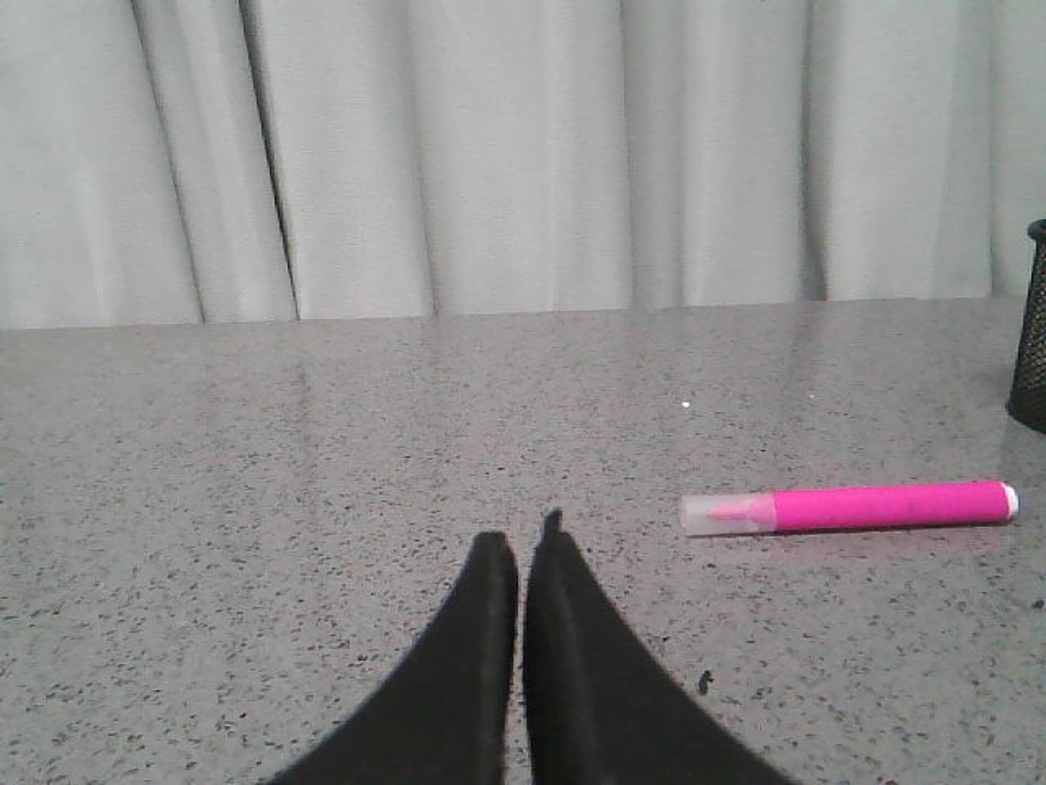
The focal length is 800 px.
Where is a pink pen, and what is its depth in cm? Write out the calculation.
Pixel: (989, 499)
Opposite edges: (848, 487), (850, 528)
Size in the image = sqrt((850 - 848)^2 + (528 - 487)^2) = 41 px
Actual size ≈ 1.6 cm
Depth = focal length * actual size / size in the image = 800 * 1.6 / 41 = 31.2 cm
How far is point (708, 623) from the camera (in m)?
0.268
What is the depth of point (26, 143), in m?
0.579
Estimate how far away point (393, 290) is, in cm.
62.2
